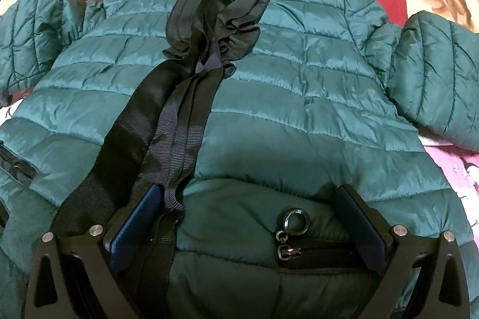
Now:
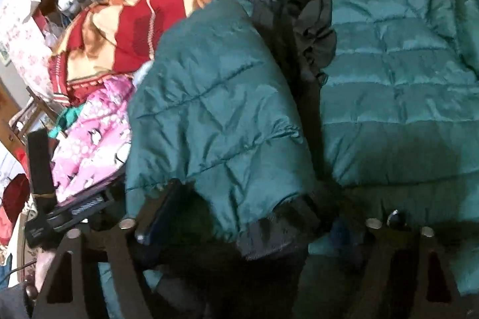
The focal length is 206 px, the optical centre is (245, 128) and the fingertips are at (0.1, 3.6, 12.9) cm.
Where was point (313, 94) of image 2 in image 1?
[213, 81]
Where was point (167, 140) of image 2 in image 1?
[42, 103]
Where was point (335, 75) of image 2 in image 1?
[243, 70]
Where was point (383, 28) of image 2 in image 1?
[311, 40]
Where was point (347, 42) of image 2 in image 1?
[267, 43]
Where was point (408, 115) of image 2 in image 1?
[314, 125]
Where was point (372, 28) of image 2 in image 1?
[299, 37]
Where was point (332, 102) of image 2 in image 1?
[230, 93]
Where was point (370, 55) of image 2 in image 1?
[287, 62]
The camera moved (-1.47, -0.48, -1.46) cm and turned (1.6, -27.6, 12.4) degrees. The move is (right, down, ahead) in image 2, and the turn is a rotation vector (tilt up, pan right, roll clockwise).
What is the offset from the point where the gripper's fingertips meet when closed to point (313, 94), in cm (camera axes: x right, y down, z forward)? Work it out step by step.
Match in image 1: (213, 81)
Lens distortion: too large to triangulate
Estimated depth ≈ 16.9 cm
Right of the camera ≈ 5.9 cm
Down from the camera ≈ -2.9 cm
Offset = (right, down, depth) - fingertips = (5.9, -2.9, 16.9) - (0.1, 3.6, 12.9) = (5.8, -6.5, 4.0) cm
Is that point where the fingertips would close? no
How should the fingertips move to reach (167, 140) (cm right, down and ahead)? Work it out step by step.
Match in image 1: (42, 103)
Lens distortion: too large to triangulate
Estimated depth ≈ 13.7 cm
Right of the camera ≈ -5.5 cm
Down from the camera ≈ 0.9 cm
Offset = (right, down, depth) - fingertips = (-5.5, 0.9, 13.7) - (0.1, 3.6, 12.9) = (-5.6, -2.7, 0.8) cm
Is that point where the fingertips would close? no
